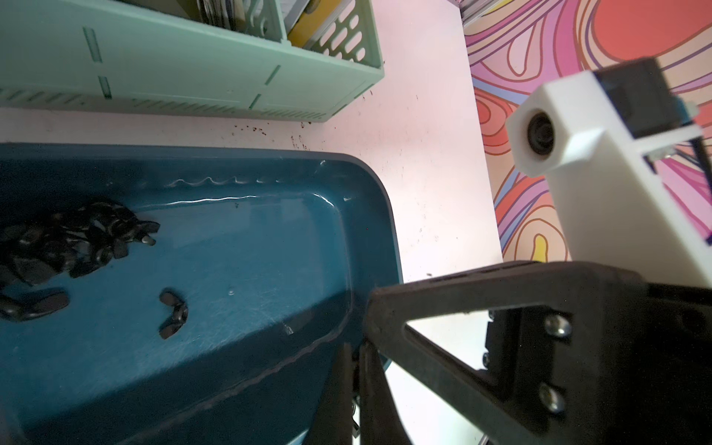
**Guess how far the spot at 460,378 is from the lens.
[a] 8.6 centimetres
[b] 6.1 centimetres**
[a] 8.6 centimetres

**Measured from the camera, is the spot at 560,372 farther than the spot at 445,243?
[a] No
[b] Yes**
[a] No

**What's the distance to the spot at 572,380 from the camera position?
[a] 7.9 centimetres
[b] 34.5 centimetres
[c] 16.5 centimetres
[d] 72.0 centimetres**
[a] 7.9 centimetres

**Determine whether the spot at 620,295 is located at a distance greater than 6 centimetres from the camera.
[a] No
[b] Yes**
[b] Yes

